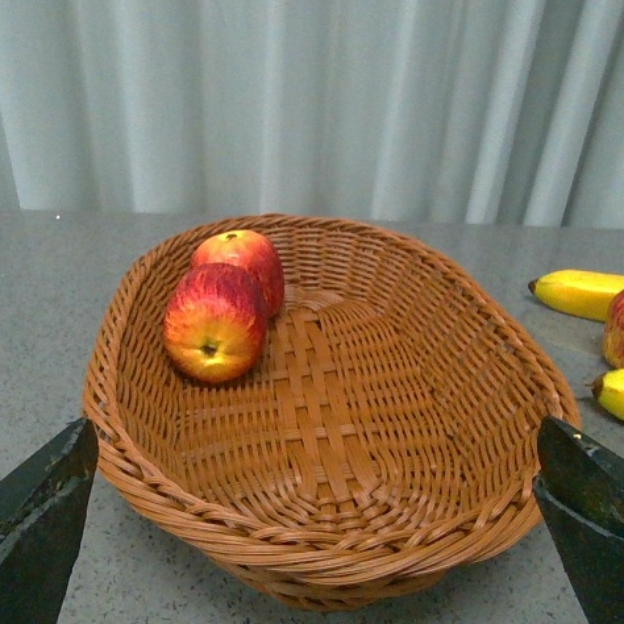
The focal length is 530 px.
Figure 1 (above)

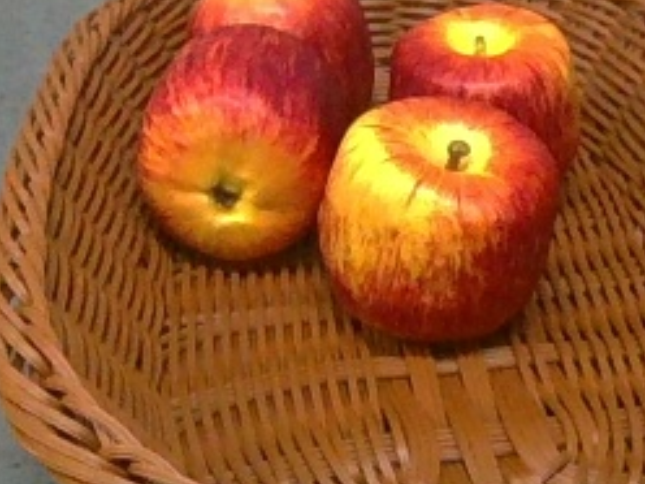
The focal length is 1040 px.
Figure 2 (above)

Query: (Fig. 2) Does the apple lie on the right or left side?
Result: Right
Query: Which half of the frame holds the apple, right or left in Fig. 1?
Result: Left
